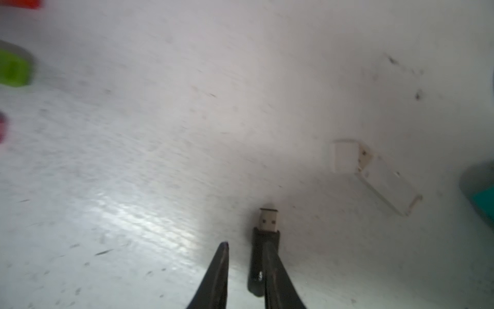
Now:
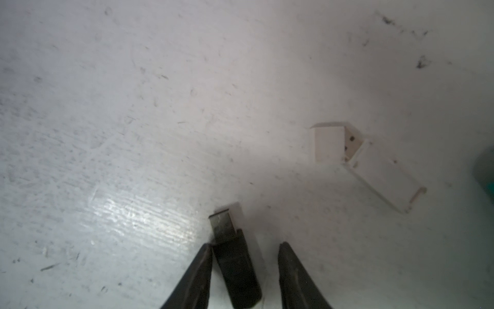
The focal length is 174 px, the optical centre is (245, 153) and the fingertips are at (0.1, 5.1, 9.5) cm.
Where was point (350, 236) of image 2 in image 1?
[359, 234]
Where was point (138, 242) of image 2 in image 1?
[182, 234]
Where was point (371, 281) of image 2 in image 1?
[375, 273]
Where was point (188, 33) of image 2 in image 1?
[234, 61]
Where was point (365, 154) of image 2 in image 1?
[374, 166]
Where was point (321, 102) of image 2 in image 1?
[338, 122]
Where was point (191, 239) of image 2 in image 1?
[227, 232]
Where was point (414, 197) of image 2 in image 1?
[412, 202]
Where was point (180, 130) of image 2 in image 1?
[223, 139]
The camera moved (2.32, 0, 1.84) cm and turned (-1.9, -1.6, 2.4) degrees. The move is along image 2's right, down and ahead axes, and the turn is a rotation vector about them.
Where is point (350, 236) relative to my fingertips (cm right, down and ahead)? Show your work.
Same point in image 1: (359, 234)
Lens distortion: small
With the camera's turn undone = (359, 234) rotated by (1.9, 1.6, -2.4) degrees = (368, 224)
Shift in x = 368 - 350 = 18 px
Pixels from centre = 368 - 245 = 123 px
Depth = (focal length * move right - pixels from centre * move ahead) / shift = (174 * 2.32 - 123 * 1.84) / 18 = (403.68 - 226.32) / 18 = 177.36 / 18 = 9.9 cm
Right of the camera: about 6.0 cm
Down from the camera: about 4.5 cm
From the fingertips = (right, down, depth) - fingertips = (6.0, 4.5, 9.9) - (0.1, 5.1, 9.5) = (5.9, -0.6, 0.4) cm
Between the fingers? no
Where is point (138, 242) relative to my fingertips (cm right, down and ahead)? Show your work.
Same point in image 1: (182, 234)
Lens distortion: small
With the camera's turn undone = (182, 234) rotated by (1.9, 1.6, -2.4) degrees = (192, 229)
Shift in x = 192 - 138 = 54 px
Pixels from centre = 192 - 245 = -53 px
Depth = (focal length * move right - pixels from centre * move ahead) / shift = (174 * 2.32 - (-53) * 1.84) / 54 = (403.68 - (-97.52)) / 54 = 501.2 / 54 = 9.3 cm
Right of the camera: about -5.7 cm
Down from the camera: about 4.5 cm
From the fingertips = (right, down, depth) - fingertips = (-5.7, 4.5, 9.3) - (0.1, 5.1, 9.5) = (-5.8, -0.6, -0.2) cm
Between the fingers? no
